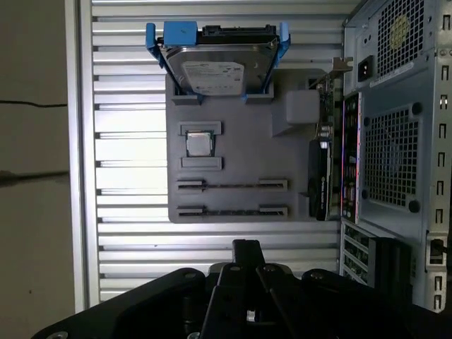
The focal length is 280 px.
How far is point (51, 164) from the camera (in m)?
1.184
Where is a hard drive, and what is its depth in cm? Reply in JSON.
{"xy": [214, 61], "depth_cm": 25.5}
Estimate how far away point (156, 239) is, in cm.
39.1
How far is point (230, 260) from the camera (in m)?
0.392
